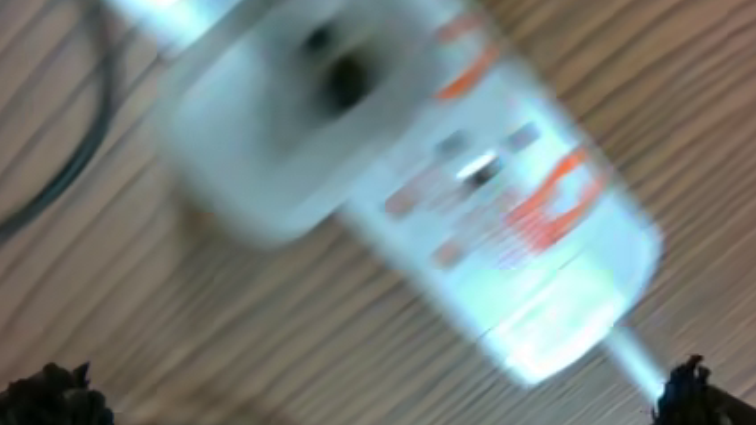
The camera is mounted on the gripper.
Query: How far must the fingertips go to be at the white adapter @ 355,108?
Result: Approx. 2.5 inches.
